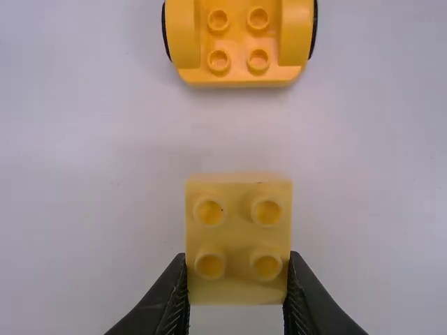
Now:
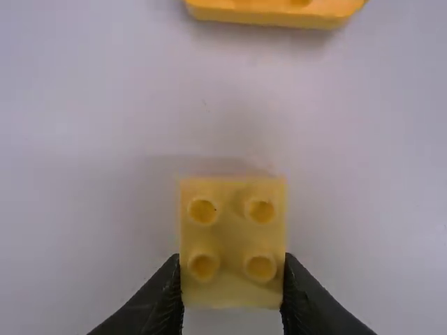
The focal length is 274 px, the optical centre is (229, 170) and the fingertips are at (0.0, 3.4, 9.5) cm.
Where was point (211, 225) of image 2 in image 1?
[217, 226]
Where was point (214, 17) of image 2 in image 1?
[203, 87]
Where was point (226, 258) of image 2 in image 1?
[232, 257]
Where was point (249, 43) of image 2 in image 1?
[230, 99]
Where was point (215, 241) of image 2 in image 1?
[222, 241]
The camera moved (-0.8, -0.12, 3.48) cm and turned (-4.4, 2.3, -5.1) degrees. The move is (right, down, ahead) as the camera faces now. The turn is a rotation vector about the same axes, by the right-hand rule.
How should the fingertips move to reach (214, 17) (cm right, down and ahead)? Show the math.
Match in image 1: (203, 87)
Lens distortion: small
Corrected for the turn = (203, 87) rotated by (4.4, -2.3, 5.1) degrees = (200, 60)
Disparity in y = 60 - 17 = 43 px
Pixels from centre = 60 - 170 = -110 px
Depth = (focal length * move down - pixels from centre * move ahead) / disparity = (274 * (-0.12) - (-110) * 3.48) / 43 = (-32.88 - (-382.8)) / 43 = 349.92 / 43 = 8.1 cm
Right of the camera = (x - centre x) * depth / focal length = (214 - 229) * 8.1 / 274 = -0.4 cm
Down from the camera = (y - centre y) * depth / focal length = (17 - 170) * 8.1 / 274 = -4.5 cm
From the fingertips = (right, down, depth) - fingertips = (-0.4, -4.5, 8.1) - (0.0, 3.4, 9.5) = (-0.4, -7.9, -1.4) cm
Between the fingers? no
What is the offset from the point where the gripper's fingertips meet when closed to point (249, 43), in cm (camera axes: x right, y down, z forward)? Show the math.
Match in image 1: (230, 99)
Lens distortion: small
Corrected for the turn = (230, 99) rotated by (4.4, -2.3, 5.1) degrees = (226, 76)
Disparity in y = 76 - 43 = 33 px
Pixels from centre = 76 - 170 = -94 px
Depth = (focal length * move down - pixels from centre * move ahead) / disparity = (274 * (-0.12) - (-94) * 3.48) / 33 = (-32.88 - (-327.12)) / 33 = 294.24 / 33 = 8.9 cm
Right of the camera = (x - centre x) * depth / focal length = (249 - 229) * 8.9 / 274 = 0.6 cm
Down from the camera = (y - centre y) * depth / focal length = (43 - 170) * 8.9 / 274 = -4.1 cm
From the fingertips = (right, down, depth) - fingertips = (0.6, -4.1, 8.9) - (0.0, 3.4, 9.5) = (0.6, -7.5, -0.6) cm
Between the fingers? no
